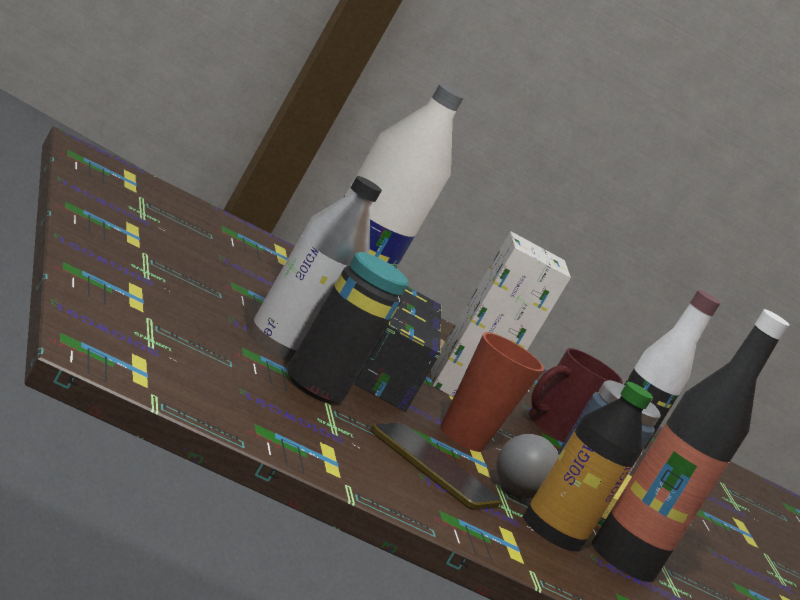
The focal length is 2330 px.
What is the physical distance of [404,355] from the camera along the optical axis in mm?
2463

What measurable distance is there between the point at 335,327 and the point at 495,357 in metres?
0.200

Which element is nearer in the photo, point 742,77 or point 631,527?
point 631,527

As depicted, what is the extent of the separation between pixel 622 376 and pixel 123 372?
12.737 feet

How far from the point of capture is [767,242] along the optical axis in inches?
229.04

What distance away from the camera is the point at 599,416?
2328mm

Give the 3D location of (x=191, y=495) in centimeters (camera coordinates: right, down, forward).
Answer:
(-36.8, 34.5, 410.1)

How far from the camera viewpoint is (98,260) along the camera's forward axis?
239.5 centimetres

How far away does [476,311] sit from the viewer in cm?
259.9

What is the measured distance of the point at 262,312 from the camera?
7.953ft

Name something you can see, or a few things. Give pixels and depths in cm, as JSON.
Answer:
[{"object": "box", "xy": [404, 351], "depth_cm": 246.1}, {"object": "jar", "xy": [347, 328], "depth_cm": 233.4}]

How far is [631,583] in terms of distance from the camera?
2358 mm

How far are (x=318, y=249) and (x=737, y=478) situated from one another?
0.826 metres

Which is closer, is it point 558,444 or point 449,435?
point 449,435

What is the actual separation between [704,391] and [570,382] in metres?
0.354

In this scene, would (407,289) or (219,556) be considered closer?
(407,289)

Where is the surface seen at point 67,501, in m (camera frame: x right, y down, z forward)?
(-0.543, 0.329, 3.797)

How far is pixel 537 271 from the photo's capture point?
2.584 m
